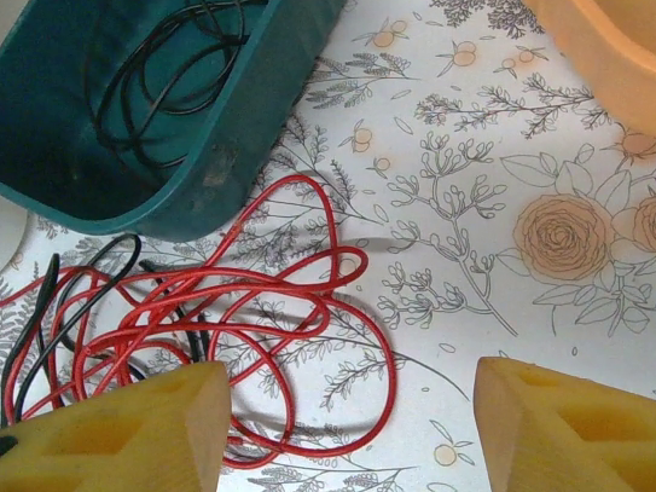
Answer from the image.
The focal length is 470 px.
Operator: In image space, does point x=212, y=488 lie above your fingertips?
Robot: No
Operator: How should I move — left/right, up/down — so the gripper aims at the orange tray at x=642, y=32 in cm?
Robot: 14 cm right / 5 cm up
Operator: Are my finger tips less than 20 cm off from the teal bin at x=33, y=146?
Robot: No
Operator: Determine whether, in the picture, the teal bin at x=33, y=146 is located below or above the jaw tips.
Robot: Above
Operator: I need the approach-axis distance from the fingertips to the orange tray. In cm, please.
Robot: 16 cm
